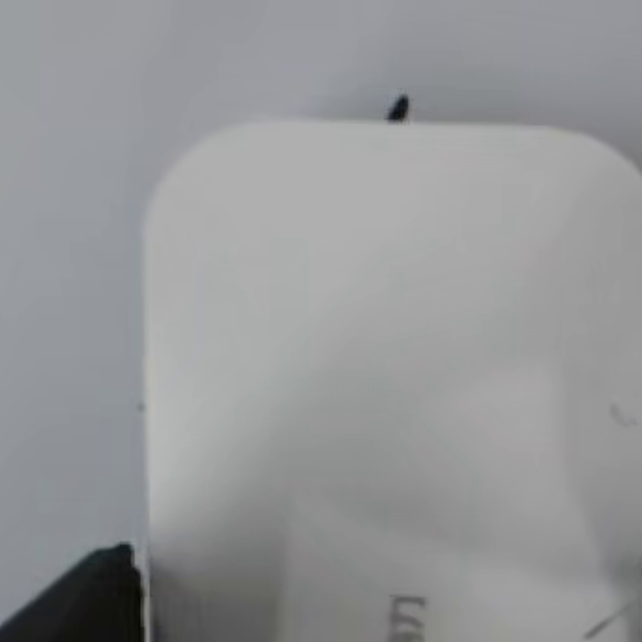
how far from the eraser are the gripper tips right now 0.9 inches
